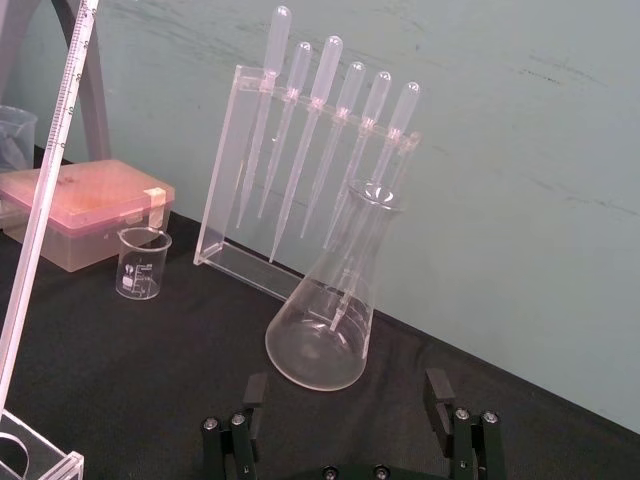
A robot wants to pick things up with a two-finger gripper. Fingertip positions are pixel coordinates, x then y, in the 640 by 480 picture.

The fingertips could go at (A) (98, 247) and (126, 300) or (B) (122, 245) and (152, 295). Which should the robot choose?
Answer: B

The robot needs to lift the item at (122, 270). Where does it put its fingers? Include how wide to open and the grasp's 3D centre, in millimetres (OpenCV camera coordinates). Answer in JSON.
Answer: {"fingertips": [[100, 264], [179, 271]], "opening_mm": 61, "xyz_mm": [-153, 18, 328]}

